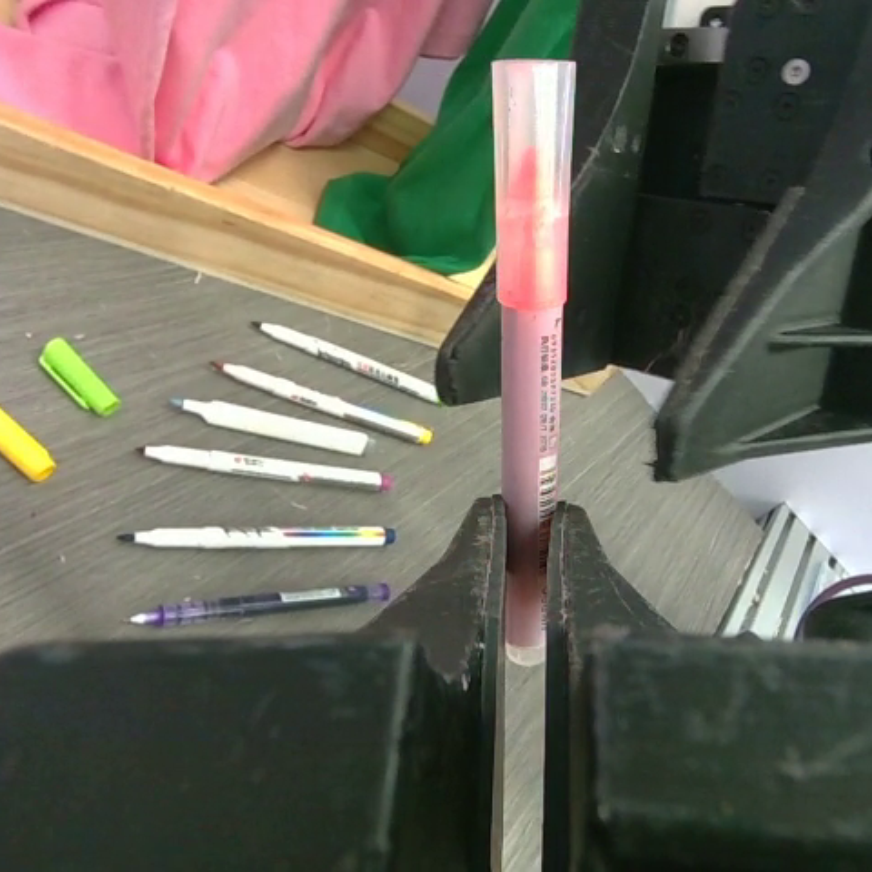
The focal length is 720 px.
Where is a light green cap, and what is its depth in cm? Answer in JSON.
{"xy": [66, 367], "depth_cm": 33.1}
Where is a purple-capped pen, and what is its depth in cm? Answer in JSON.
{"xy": [260, 604], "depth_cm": 32.3}
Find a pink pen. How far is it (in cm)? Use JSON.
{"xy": [529, 89], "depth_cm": 10.5}
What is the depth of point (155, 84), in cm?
35.8
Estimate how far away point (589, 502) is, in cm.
52.5
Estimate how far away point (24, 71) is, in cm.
39.3
